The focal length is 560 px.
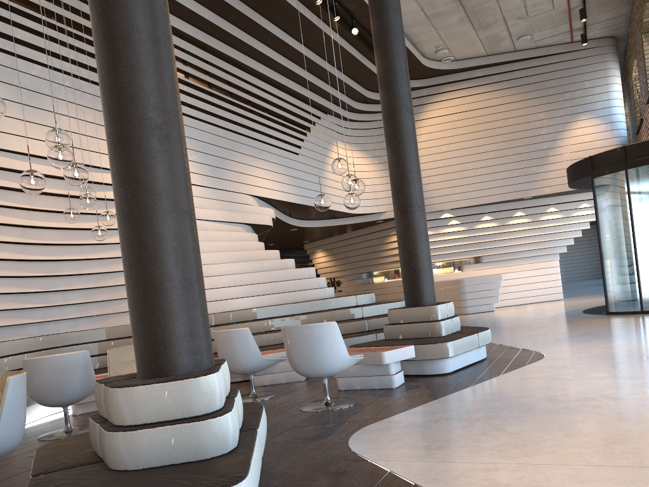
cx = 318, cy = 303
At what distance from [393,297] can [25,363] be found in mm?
12198

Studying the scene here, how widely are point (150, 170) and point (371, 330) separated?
572 cm

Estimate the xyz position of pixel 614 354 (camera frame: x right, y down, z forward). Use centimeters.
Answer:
(307, 52, 578)

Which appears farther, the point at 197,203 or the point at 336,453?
the point at 197,203

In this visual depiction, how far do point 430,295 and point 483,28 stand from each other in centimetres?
810

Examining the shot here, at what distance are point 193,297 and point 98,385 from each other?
64 cm

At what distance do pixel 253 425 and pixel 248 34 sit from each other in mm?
8559

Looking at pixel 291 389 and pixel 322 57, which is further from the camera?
pixel 322 57

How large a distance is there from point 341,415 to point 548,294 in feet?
41.0

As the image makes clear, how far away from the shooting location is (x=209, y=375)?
98.9 inches

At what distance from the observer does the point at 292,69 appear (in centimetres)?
1096

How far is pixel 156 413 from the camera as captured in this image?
2.43 meters

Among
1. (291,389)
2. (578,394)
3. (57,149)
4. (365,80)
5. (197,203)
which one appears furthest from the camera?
(365,80)

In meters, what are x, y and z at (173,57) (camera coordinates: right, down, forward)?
(-0.71, -1.21, 2.75)

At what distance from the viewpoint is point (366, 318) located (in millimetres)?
8209

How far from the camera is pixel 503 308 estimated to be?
14.7m

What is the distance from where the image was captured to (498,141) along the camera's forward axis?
1378cm

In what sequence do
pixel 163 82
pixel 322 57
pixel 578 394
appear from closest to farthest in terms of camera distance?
pixel 163 82 < pixel 578 394 < pixel 322 57

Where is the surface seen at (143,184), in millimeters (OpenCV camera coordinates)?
(-807, -554, 2585)

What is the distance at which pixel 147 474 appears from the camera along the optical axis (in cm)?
232

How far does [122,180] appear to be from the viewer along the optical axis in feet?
8.56

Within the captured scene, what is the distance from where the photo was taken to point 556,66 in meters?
13.4

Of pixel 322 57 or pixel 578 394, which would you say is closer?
pixel 578 394
